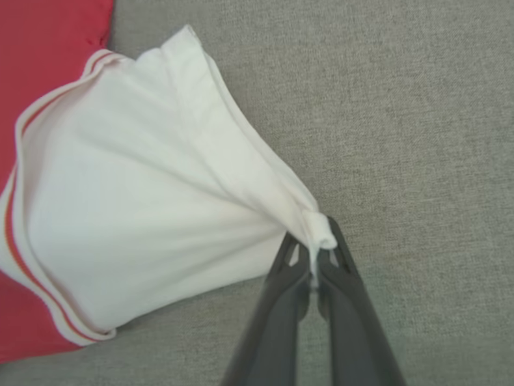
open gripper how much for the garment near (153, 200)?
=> 110 mm
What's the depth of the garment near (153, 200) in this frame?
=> 122 mm
